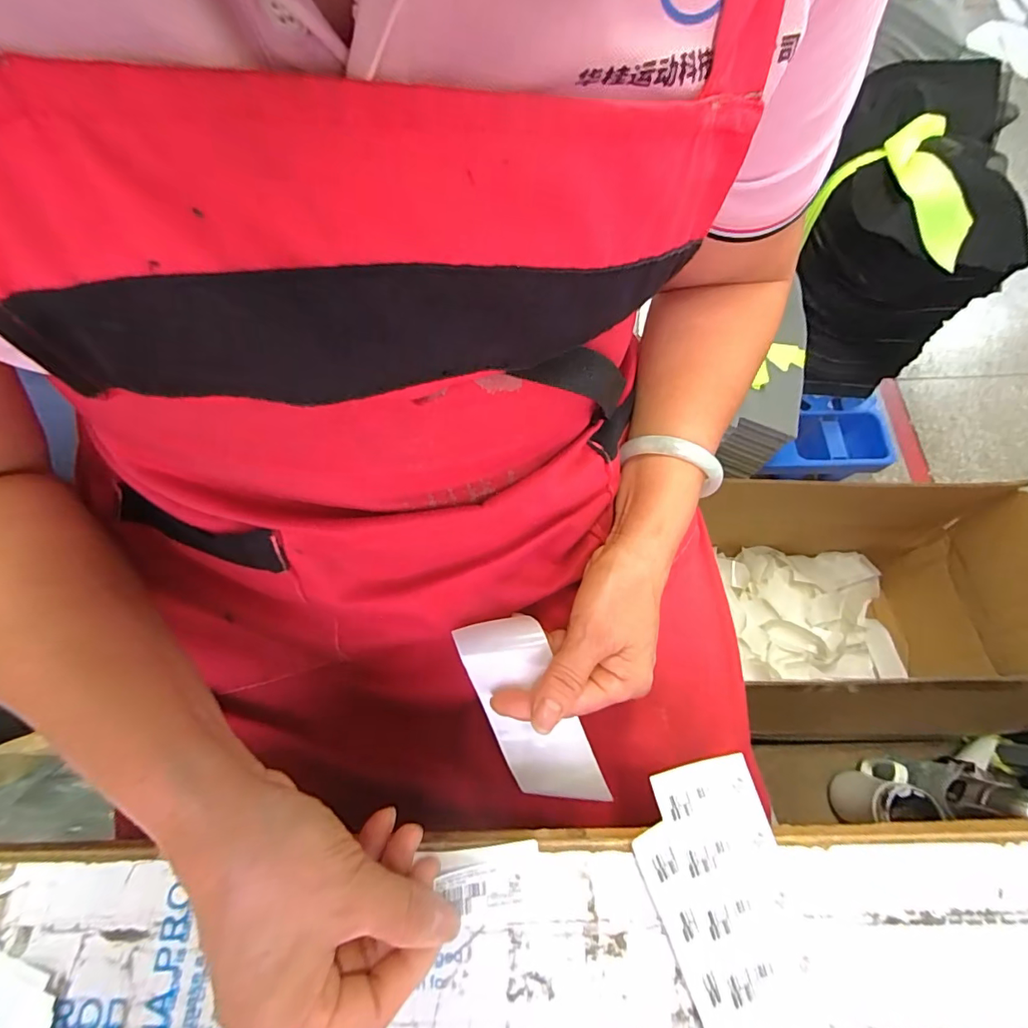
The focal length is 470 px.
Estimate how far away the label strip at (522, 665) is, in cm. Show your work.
Opposite edges: (491, 620), (565, 798)
Physical size ≈ 11.9 cm
Size in the image = √((565 − 491)² + (798 − 620)²) = 193 px
Distance = focal length × physical size / size in the image = 470 × 11.9 / 193 = 29.0 cm
